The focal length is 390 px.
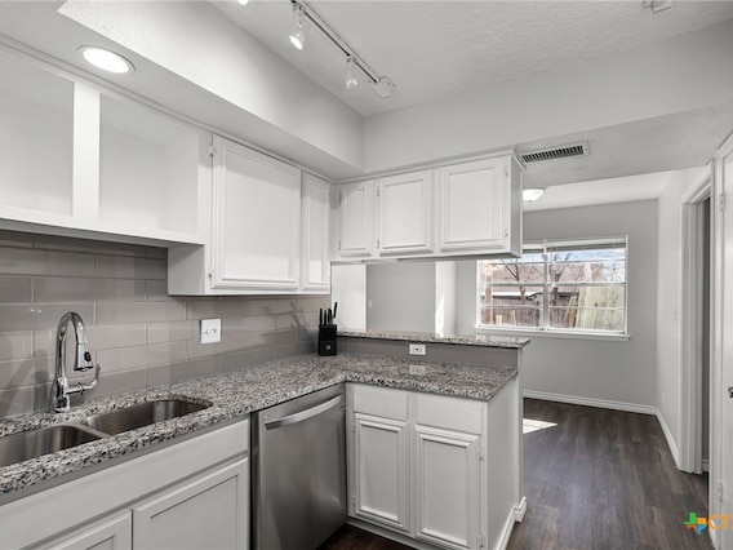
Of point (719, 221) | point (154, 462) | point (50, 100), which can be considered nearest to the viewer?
point (154, 462)

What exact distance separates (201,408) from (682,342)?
11.3ft

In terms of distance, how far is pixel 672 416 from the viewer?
10.9 ft

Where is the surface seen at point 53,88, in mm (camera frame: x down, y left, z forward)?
(-718, 1200, 1533)

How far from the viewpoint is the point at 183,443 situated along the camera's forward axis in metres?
1.44

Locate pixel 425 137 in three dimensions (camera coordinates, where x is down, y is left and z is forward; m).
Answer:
(-0.87, -0.38, 2.43)

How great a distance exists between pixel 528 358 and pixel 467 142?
3.64 m

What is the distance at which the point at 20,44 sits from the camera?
1.37 metres

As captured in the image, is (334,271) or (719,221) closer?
(719,221)

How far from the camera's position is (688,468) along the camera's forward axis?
287 centimetres

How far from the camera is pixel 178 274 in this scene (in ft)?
6.55

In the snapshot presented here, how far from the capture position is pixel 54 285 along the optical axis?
162 cm

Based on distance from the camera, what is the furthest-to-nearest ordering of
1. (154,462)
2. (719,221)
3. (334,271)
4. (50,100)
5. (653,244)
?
(653,244) > (334,271) > (719,221) > (50,100) > (154,462)

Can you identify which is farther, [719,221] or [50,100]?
[719,221]

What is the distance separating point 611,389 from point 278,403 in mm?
4352

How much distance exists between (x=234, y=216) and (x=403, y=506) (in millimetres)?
1781

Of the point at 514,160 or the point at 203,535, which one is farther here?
the point at 514,160

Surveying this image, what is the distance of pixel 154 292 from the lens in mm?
1966

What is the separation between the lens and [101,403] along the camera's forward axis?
1646mm

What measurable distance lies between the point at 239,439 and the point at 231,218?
1.10m

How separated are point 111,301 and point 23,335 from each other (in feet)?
1.07

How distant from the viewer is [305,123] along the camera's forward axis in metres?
2.17

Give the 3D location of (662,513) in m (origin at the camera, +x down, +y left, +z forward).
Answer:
(1.51, -1.89, 2.37)
